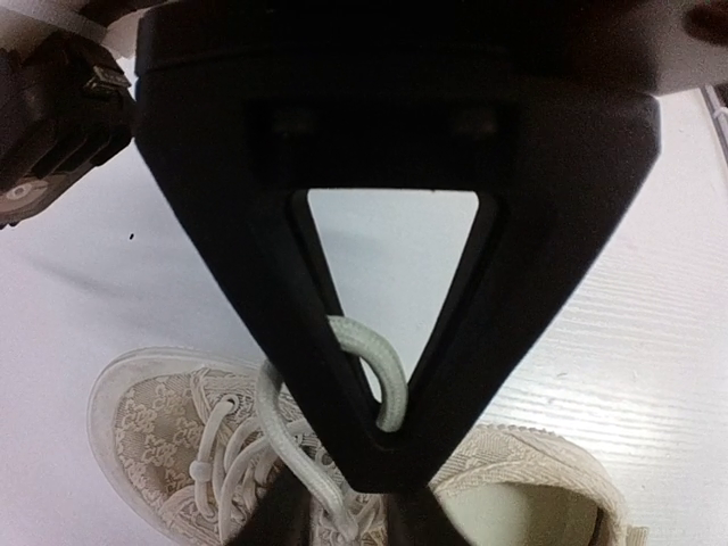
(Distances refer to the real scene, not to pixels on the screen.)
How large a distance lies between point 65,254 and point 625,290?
0.39 metres

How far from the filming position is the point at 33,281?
24.4 centimetres

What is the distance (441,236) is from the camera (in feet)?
0.71

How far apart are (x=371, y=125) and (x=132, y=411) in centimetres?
16.7

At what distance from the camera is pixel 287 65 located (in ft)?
0.12

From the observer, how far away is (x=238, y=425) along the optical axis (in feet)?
0.43

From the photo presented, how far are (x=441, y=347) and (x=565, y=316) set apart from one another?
16.0cm

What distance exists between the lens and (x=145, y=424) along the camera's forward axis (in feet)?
0.48

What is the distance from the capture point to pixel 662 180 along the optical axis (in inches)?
8.36

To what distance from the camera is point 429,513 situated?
0.205ft

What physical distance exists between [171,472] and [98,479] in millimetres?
92

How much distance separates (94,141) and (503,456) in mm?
137

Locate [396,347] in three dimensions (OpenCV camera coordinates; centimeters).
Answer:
(2.1, 4.1, 19.3)

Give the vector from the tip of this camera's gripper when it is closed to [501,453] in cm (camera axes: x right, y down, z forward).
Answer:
(4.7, 0.8, 1.4)

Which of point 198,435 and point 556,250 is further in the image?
point 198,435

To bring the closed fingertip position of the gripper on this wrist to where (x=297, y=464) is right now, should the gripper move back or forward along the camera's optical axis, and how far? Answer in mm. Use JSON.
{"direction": "back", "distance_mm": 22}

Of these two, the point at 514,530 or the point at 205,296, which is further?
the point at 205,296

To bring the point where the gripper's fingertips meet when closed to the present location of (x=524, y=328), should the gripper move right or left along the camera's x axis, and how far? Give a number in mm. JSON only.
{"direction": "right", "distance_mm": 25}

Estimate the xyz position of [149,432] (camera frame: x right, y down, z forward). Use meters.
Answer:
(-0.092, 0.075, 0.147)

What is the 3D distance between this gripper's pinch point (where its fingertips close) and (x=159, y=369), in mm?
105

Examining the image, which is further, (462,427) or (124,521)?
(124,521)

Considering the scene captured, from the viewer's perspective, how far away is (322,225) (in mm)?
228

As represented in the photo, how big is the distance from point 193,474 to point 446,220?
18.2 cm

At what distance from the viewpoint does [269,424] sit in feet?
0.23

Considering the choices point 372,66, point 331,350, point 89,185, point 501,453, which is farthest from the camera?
point 89,185

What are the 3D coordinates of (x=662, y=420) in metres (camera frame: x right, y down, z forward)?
(0.170, 0.085, 0.155)

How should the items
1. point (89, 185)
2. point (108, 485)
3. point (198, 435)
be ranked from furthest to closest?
point (89, 185) → point (108, 485) → point (198, 435)
